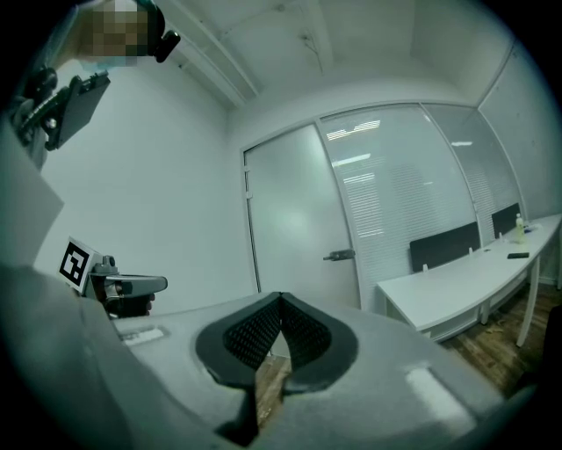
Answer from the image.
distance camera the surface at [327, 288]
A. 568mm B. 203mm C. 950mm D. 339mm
C.

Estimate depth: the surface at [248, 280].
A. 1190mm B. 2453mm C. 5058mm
A.

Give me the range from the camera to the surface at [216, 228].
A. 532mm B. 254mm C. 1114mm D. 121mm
C.

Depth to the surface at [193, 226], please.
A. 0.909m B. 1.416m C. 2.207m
A.

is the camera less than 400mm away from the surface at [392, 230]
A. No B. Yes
A.

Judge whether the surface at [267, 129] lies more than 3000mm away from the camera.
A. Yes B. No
B.

